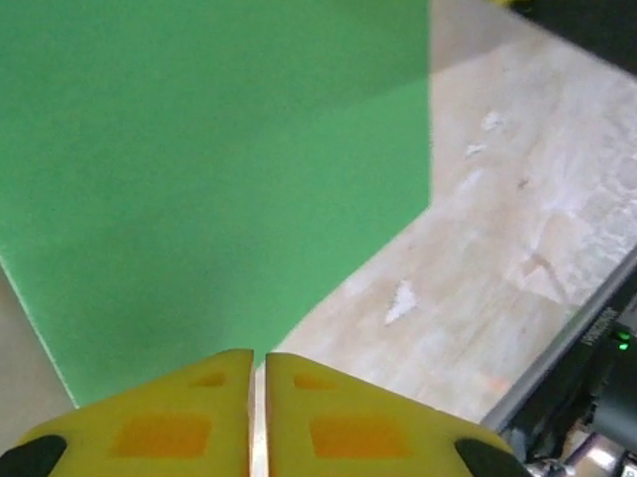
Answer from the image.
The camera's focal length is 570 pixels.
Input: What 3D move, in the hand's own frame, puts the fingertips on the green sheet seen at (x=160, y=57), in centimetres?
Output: Left 1.4 centimeters, then up 5.1 centimeters, then forward 1.1 centimeters
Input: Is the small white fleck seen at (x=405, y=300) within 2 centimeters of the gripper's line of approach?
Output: Nope
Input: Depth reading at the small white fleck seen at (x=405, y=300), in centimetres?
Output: 15.8 centimeters
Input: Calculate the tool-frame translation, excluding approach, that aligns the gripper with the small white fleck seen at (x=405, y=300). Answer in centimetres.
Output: Right 4.0 centimeters, then down 2.9 centimeters
